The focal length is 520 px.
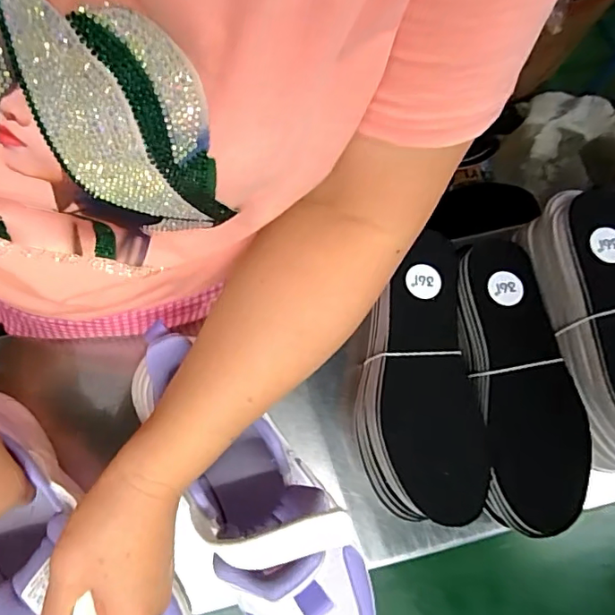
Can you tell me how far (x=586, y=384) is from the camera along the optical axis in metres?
0.42

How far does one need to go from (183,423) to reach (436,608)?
299 millimetres

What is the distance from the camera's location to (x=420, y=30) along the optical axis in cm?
19.1

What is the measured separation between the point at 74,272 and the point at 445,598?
15.10 inches

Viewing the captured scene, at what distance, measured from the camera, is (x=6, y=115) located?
0.16 meters

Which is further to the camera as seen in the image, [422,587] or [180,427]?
[422,587]

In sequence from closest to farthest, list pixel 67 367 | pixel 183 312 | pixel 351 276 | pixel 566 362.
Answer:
1. pixel 351 276
2. pixel 183 312
3. pixel 566 362
4. pixel 67 367

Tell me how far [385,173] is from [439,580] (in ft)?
1.13

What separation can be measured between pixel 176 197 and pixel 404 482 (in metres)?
0.27

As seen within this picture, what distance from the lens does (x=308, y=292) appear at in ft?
0.88

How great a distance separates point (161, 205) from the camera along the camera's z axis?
0.647ft

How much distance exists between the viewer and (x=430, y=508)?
380 mm

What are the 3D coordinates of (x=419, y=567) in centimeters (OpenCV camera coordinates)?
(8.1, 20.6, 44.9)

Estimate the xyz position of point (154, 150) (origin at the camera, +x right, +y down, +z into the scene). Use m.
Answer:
(-0.055, -0.055, 0.173)

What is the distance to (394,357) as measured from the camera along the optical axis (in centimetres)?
40.5

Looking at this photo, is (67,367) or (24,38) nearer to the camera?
(24,38)

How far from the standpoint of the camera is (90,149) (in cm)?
17.3

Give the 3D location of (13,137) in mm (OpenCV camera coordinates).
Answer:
(-107, -62, 169)

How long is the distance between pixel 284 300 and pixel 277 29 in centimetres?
13.8

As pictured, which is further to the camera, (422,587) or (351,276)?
(422,587)

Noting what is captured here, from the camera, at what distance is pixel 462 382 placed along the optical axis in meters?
0.42

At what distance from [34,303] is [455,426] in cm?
30.1

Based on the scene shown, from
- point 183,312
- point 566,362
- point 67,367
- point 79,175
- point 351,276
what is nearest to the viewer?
point 79,175
